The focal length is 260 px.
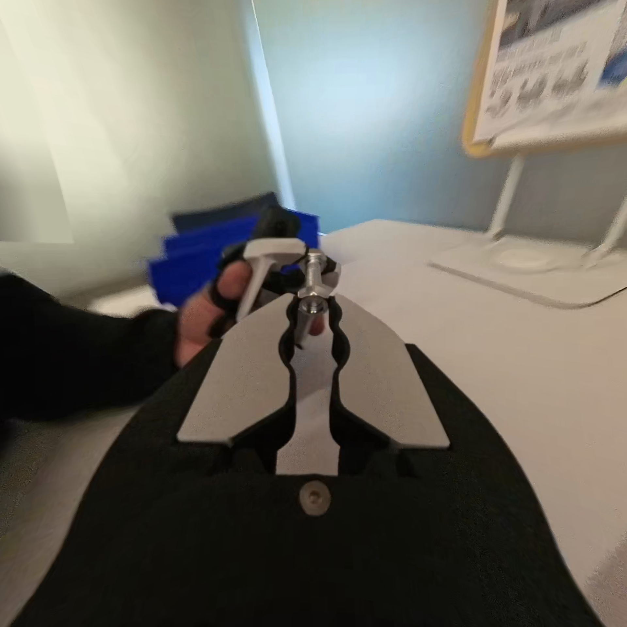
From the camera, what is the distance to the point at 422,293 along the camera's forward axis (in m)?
0.368

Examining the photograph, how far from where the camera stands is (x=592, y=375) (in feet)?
0.685

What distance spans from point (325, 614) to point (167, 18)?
1557 millimetres

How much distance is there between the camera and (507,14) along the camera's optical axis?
0.354 m

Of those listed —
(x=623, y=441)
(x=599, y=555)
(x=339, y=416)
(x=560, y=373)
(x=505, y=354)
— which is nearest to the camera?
(x=339, y=416)

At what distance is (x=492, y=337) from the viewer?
26.5cm

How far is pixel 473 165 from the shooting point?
1.690ft

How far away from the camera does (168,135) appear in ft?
3.575

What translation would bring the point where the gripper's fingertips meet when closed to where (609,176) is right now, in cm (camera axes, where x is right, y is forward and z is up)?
(40.3, 21.5, 17.6)

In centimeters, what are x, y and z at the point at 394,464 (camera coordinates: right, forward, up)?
(1.8, 5.7, -3.3)

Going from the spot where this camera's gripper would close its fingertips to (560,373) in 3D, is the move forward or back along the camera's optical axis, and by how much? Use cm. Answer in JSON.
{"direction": "forward", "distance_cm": 7.2}

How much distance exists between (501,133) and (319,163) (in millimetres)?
750

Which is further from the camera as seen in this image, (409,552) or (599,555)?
(599,555)

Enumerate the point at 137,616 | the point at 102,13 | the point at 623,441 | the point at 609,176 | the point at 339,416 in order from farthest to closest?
the point at 102,13 → the point at 609,176 → the point at 623,441 → the point at 339,416 → the point at 137,616

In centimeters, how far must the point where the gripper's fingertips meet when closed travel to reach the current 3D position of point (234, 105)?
140.7

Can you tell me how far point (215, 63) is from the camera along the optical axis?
3.533 ft

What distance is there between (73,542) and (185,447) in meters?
0.021

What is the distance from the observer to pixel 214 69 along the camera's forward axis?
3.550 feet

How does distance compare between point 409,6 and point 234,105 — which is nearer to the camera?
point 409,6

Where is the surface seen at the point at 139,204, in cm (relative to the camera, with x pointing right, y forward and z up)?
(-74.7, 112.8, 46.6)

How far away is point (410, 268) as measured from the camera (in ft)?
1.463

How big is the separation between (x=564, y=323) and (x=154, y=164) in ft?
4.579

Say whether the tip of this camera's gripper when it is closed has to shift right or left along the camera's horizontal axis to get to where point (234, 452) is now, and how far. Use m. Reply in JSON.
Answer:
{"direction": "left", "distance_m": 0.018}

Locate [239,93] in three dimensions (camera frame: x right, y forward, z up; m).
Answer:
(-0.324, 1.151, 0.964)

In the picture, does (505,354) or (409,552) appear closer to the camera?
(409,552)

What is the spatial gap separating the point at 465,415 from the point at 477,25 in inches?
24.45

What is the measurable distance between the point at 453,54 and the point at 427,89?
2.98 inches
